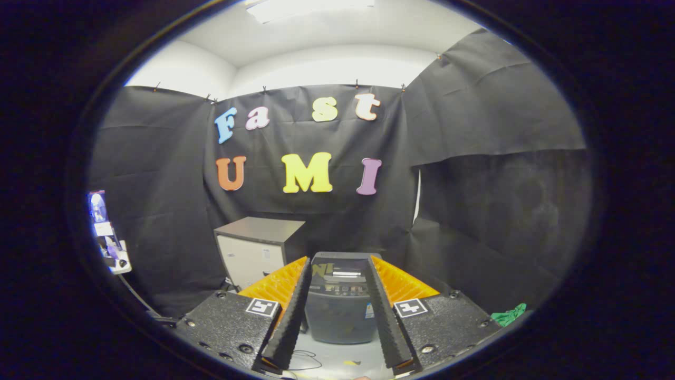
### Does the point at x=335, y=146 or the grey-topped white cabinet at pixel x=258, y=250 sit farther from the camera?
the point at x=335, y=146

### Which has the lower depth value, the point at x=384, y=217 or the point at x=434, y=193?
the point at x=434, y=193

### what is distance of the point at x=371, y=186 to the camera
116.4 cm

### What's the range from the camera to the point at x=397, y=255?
114.2 cm

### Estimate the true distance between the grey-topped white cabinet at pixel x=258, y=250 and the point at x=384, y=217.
88.9 cm

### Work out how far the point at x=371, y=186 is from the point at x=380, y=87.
88.6 cm

